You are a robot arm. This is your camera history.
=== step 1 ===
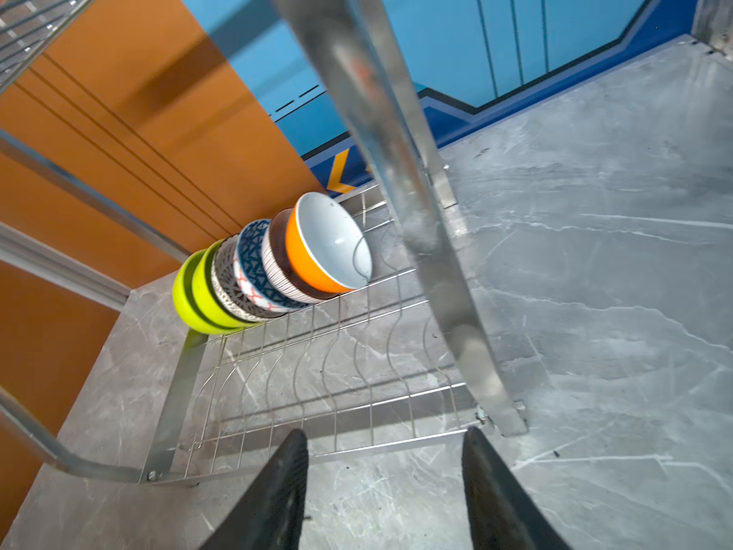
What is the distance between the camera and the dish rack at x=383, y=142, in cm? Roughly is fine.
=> 12
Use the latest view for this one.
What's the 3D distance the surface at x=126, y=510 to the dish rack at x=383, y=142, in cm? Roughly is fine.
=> 56
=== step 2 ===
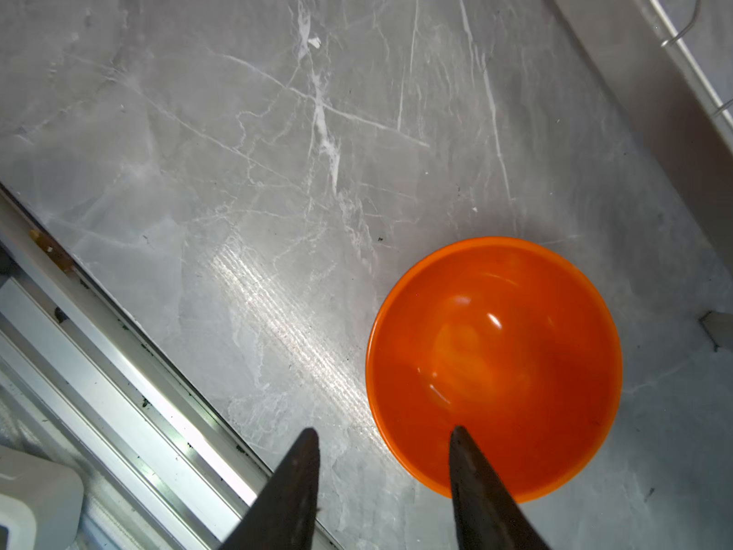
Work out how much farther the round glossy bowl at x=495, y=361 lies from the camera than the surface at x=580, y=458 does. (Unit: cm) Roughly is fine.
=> 5
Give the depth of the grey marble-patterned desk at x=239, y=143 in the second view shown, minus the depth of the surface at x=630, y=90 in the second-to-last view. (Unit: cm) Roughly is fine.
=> -17
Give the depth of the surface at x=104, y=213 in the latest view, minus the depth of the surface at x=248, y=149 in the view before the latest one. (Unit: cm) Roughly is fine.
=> -32
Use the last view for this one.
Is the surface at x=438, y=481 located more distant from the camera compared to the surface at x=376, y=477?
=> no
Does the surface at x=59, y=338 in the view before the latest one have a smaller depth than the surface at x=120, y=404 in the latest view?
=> no
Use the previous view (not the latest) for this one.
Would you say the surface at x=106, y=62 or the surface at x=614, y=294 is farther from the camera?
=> surface at x=106, y=62
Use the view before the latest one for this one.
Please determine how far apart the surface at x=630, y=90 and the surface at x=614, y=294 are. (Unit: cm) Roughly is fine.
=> 27
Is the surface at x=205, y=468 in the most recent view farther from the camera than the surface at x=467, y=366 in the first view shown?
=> yes
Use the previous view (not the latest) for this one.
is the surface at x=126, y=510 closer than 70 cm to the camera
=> yes
